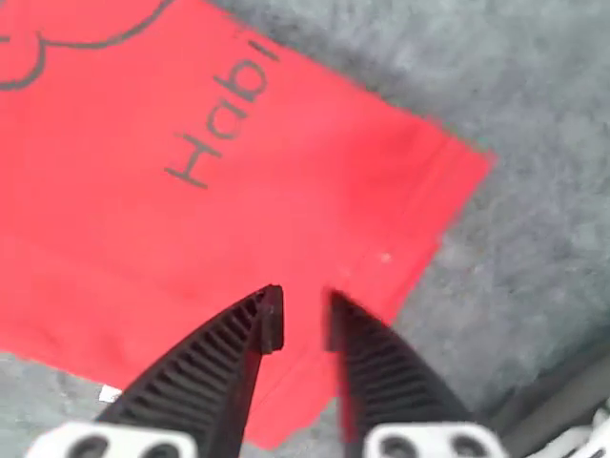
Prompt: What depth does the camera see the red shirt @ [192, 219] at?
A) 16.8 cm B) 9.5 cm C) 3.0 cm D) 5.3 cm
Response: A

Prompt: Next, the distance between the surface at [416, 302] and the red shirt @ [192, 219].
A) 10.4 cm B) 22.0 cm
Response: A

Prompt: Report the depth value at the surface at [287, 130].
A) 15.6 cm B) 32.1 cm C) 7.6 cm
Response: A

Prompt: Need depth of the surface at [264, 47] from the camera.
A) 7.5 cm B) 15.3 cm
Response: B

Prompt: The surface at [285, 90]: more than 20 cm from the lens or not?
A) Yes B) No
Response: B

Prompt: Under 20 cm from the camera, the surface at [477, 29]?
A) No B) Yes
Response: B

